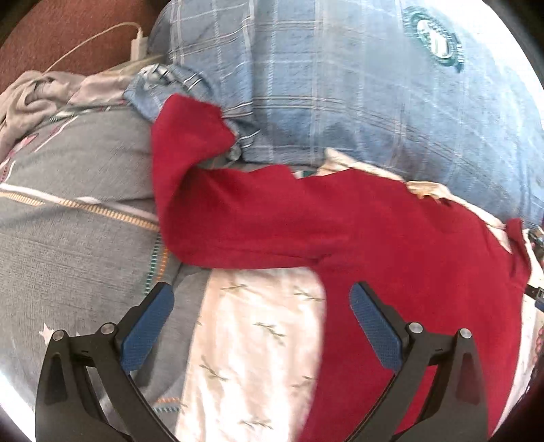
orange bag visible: No.
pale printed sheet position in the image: (258, 340)
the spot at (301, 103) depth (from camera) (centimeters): 28.9
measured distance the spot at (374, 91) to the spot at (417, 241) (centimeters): 24.2
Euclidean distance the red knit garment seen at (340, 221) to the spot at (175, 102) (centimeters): 22.7
